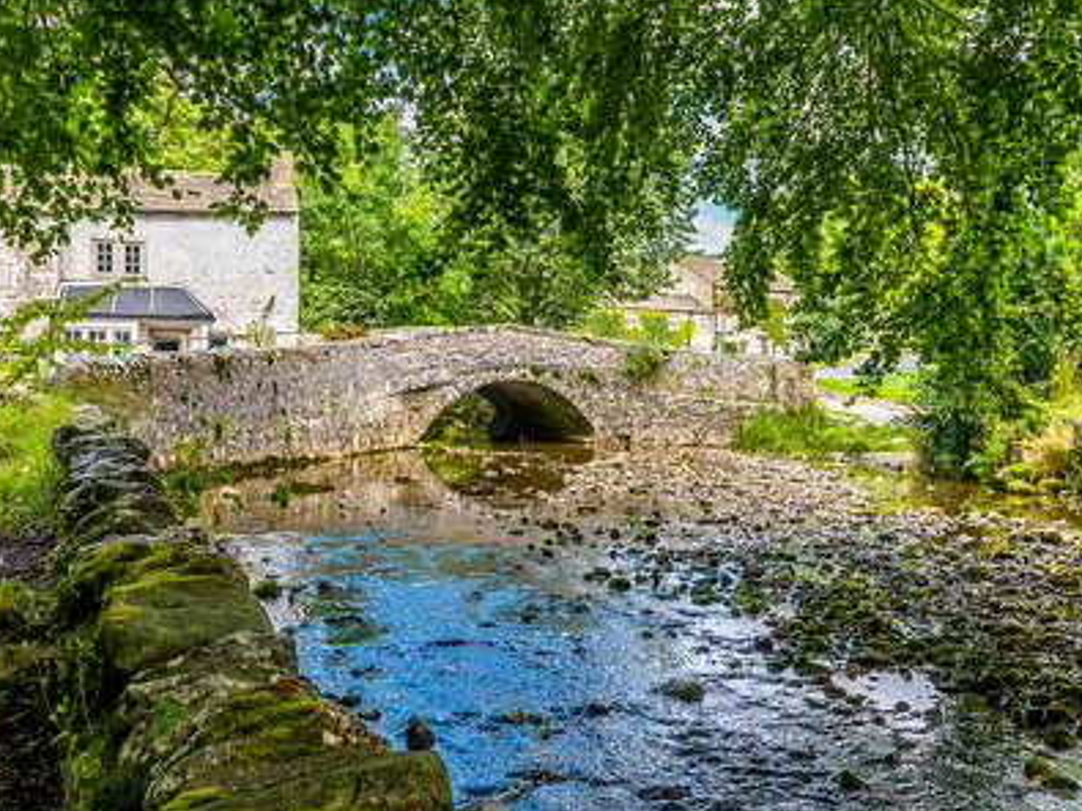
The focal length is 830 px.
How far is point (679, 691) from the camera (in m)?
4.766
